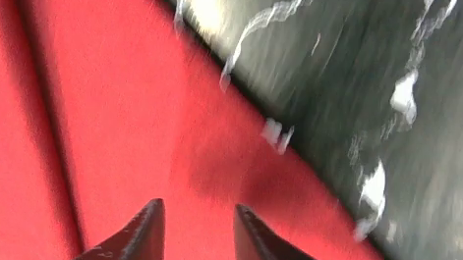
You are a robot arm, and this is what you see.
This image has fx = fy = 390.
> Is the red cloth at <32, 46> within 4 centimetres of the gripper's line of approach? Return JSON.
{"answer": false}
> Tell me the distance from the viewpoint to the red cloth at <32, 46>. (Unit: centimetres) Return JSON.
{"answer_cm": 16}
